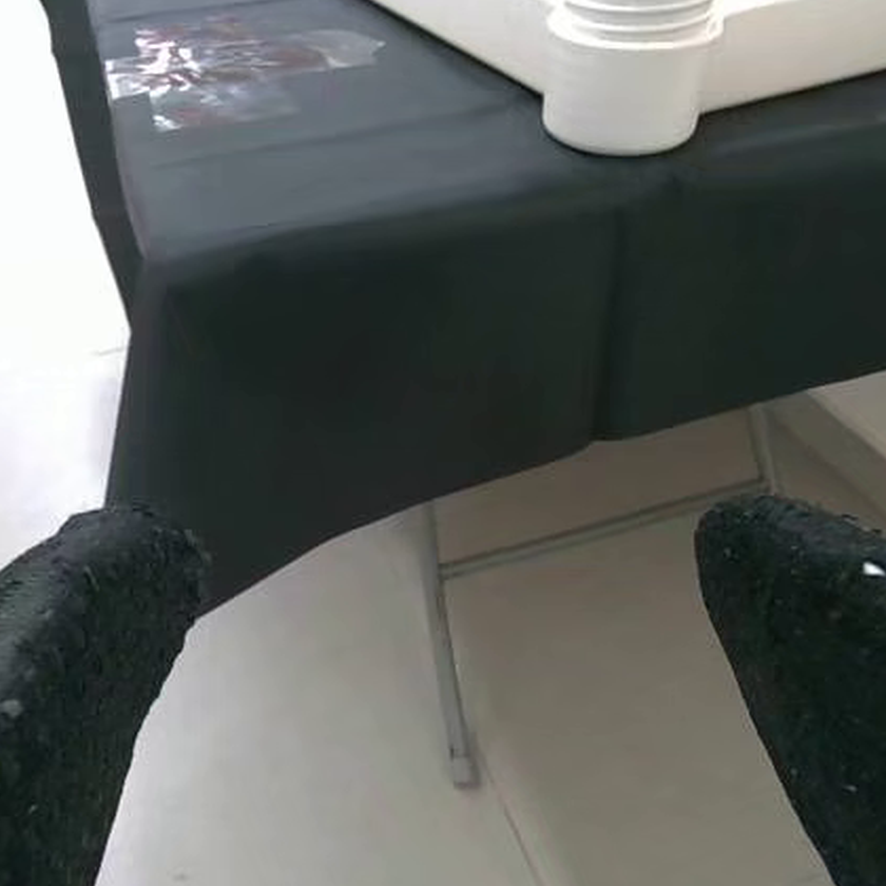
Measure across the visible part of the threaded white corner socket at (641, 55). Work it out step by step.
Real size ≈ 5.1 cm
Opposite edges: (549, 55), (707, 55)
Size in pixels = 707 - 549 = 158 px
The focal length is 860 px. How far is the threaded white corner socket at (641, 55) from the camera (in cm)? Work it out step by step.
Depth = focal length * real size / size in pixels = 860 * 5.1 / 158 = 27.8 cm
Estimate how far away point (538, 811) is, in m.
0.870
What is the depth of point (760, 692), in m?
0.088
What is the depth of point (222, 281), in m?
0.256
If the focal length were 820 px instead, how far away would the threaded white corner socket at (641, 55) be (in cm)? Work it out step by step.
Depth = focal length * real size / size in pixels = 820 * 5.1 / 158 = 26.5 cm
